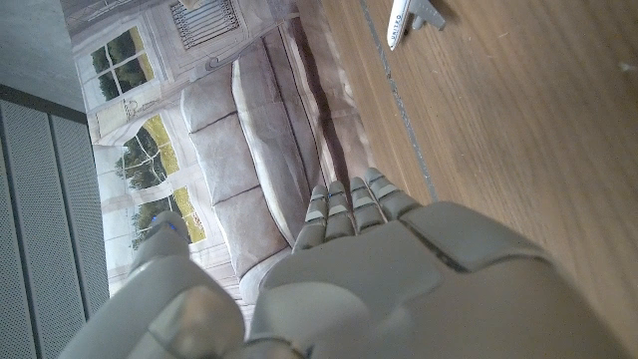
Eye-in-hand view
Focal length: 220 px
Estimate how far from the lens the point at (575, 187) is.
12.7 cm.
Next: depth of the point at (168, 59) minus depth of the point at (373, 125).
19.5 cm.
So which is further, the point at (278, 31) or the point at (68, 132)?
The point at (68, 132).
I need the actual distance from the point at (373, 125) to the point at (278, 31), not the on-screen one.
36.5 cm.
